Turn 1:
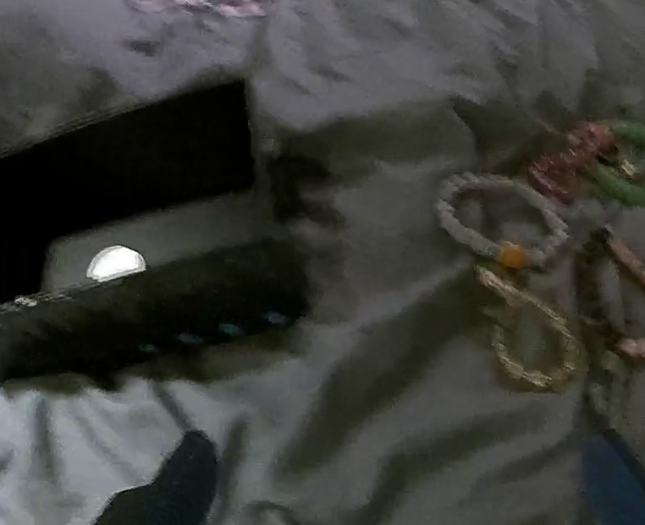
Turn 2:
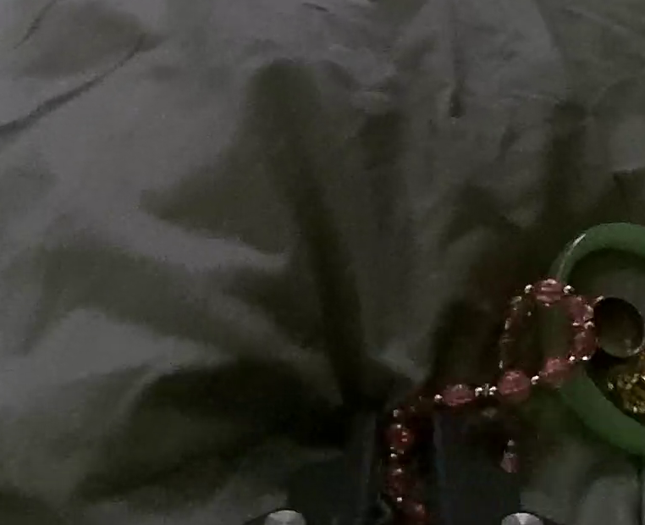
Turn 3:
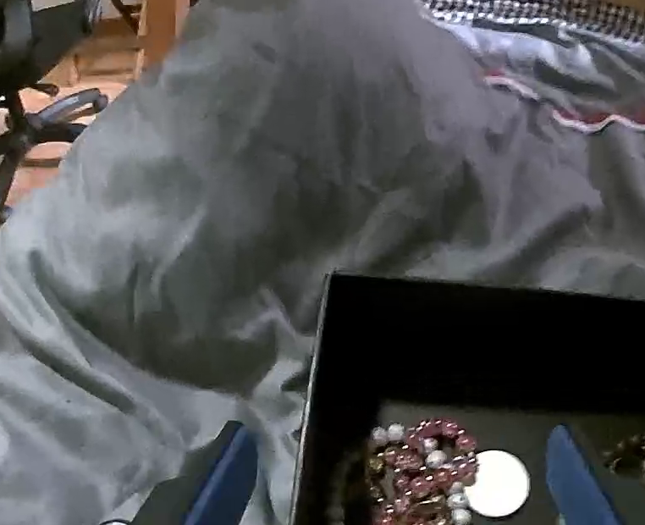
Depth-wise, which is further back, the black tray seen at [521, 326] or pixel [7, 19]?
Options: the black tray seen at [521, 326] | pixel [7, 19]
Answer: pixel [7, 19]
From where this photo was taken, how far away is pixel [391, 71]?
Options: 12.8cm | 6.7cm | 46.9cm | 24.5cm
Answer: 24.5cm
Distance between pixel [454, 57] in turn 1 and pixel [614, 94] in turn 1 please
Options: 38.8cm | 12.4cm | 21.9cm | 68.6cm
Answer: 12.4cm
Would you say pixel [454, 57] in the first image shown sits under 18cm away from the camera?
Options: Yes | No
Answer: No
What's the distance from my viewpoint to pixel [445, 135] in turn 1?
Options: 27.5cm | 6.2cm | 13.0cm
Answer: 27.5cm
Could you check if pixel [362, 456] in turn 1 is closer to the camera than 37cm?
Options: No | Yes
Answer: Yes
